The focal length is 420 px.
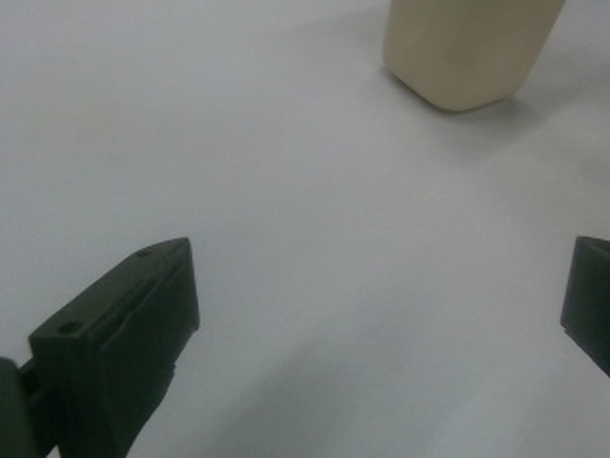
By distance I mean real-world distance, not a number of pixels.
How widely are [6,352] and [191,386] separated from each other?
6.2cm

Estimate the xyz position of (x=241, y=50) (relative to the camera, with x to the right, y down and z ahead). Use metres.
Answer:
(-0.043, -0.122, 0.288)

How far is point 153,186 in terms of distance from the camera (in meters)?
0.197

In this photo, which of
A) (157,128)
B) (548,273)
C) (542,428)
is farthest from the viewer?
(157,128)

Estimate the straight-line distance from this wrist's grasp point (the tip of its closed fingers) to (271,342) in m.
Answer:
0.060

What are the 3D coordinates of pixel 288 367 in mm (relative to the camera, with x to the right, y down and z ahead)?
(-5, 48, 146)

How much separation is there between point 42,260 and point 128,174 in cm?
5.3

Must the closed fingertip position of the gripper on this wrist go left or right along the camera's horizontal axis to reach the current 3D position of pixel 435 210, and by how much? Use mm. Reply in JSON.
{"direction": "right", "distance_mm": 46}

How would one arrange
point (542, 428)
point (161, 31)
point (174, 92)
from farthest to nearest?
point (161, 31)
point (174, 92)
point (542, 428)

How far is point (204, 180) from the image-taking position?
203 millimetres

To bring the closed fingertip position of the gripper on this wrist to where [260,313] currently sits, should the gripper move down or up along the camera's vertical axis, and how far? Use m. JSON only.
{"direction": "down", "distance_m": 0.025}

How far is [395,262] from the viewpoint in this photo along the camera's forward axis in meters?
0.179

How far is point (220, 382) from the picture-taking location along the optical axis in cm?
14.1

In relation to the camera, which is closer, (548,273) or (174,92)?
(548,273)

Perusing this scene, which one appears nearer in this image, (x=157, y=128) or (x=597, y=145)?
(x=157, y=128)

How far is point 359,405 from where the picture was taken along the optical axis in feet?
0.455

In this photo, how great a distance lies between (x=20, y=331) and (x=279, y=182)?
0.385 ft

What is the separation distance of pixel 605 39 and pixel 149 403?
0.482 metres

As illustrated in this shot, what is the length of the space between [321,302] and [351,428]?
0.048m

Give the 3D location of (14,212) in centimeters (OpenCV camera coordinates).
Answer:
(-12.0, -0.7, 18.2)

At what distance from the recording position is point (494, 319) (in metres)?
0.163

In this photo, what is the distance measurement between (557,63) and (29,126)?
1.220 ft

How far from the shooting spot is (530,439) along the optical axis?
134mm

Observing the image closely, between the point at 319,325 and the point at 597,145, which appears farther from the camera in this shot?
the point at 597,145

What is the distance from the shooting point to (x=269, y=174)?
8.22 inches

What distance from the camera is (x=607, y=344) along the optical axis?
0.250 feet

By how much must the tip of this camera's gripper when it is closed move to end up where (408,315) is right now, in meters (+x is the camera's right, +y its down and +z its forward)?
(0.022, 0.027, 0.050)
